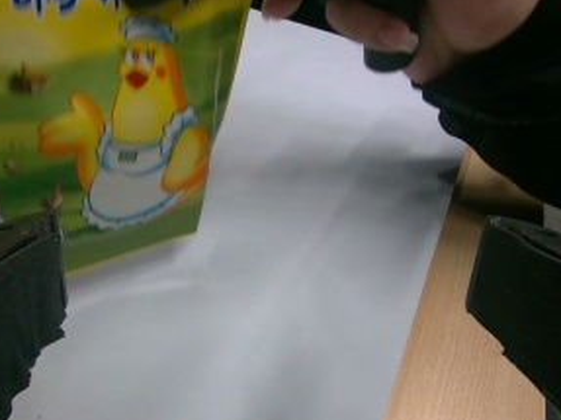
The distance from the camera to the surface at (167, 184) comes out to 183 mm.
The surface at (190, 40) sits 148 mm from the camera.
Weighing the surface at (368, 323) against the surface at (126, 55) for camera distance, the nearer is the surface at (126, 55).
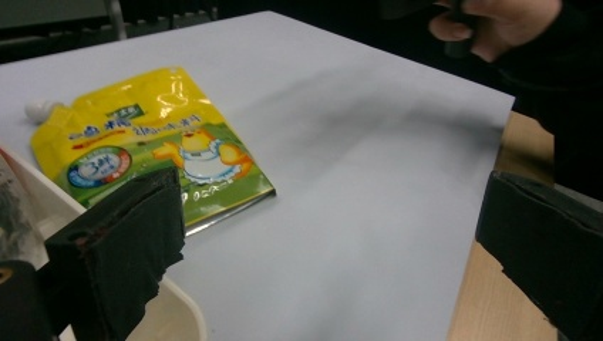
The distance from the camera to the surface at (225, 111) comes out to 337 mm.
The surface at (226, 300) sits 183 mm from the camera.
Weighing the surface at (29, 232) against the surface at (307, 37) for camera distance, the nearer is the surface at (29, 232).
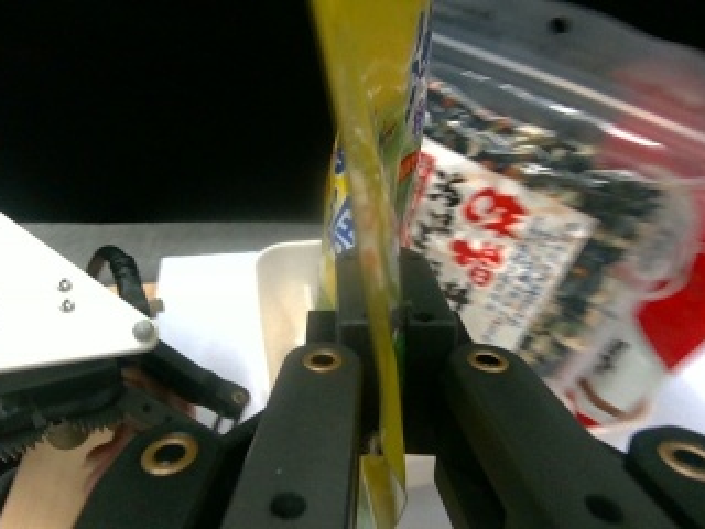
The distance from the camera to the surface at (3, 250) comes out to 149 mm.
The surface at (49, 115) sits 1064 mm from the camera.
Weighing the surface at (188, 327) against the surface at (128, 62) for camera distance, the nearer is the surface at (188, 327).
